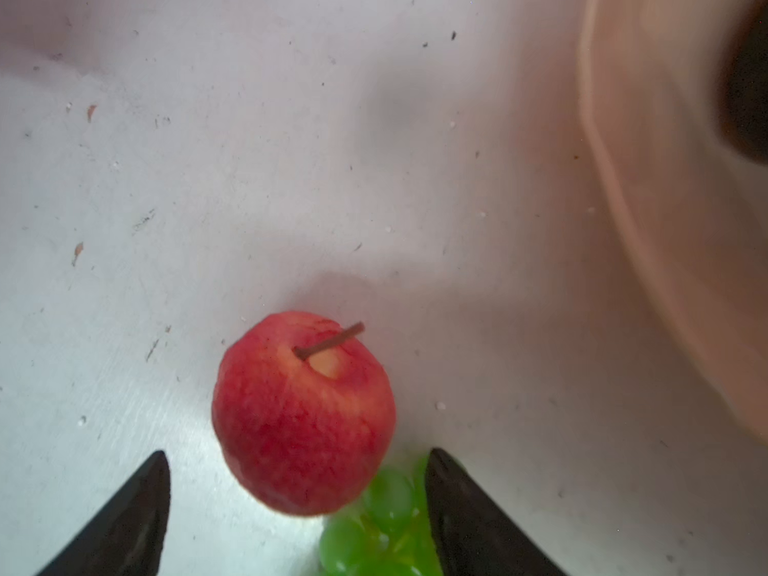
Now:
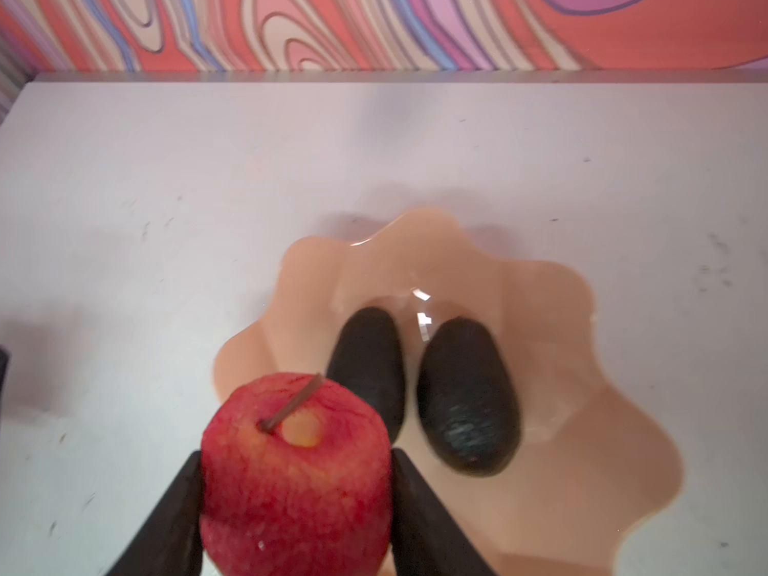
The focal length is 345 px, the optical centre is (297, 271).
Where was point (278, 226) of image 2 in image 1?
out of view
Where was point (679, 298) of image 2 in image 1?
out of view
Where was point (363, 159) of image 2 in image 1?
out of view
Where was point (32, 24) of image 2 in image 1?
out of view
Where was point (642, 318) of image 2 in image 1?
out of view
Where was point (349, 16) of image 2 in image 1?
out of view
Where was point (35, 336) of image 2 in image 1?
out of view
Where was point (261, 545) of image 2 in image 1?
moved
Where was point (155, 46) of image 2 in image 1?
out of view
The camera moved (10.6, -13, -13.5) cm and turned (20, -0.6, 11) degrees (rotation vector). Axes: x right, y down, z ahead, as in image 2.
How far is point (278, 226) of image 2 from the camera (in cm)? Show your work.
Same point in image 1: out of view, so can't triangulate
Depth by eye ≈ 34.5 cm
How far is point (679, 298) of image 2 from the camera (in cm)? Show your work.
Same point in image 1: out of view, so can't triangulate
Depth by eye ≈ 25.2 cm
